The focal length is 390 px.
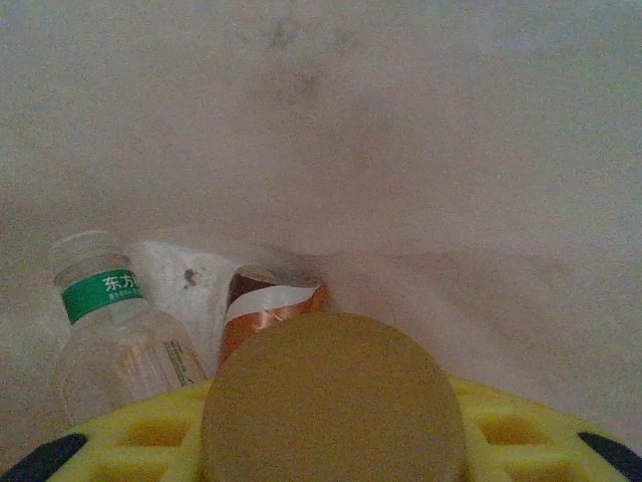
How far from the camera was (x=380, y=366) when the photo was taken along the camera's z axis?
0.232 feet

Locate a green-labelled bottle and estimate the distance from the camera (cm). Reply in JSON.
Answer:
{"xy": [105, 321], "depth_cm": 20.6}

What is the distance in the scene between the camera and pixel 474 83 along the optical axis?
1.135ft

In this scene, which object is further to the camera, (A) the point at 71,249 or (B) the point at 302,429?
(A) the point at 71,249

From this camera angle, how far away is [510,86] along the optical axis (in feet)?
1.168

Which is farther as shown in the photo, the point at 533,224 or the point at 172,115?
the point at 533,224

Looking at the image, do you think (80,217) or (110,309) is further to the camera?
(80,217)

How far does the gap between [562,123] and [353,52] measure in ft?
0.703

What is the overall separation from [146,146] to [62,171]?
5.4 cm

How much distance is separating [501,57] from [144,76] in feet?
0.997

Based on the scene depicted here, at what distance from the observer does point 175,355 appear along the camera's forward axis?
21.1 centimetres

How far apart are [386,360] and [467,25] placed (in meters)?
0.371

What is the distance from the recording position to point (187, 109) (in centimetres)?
27.5

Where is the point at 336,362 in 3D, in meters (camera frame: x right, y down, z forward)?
(0.003, 0.021, 0.072)

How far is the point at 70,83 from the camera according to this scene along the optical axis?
10.07 inches

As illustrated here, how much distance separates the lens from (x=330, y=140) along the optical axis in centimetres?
30.4

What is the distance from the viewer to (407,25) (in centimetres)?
33.0

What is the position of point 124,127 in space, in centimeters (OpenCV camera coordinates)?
(-13.3, -8.0, 26.3)
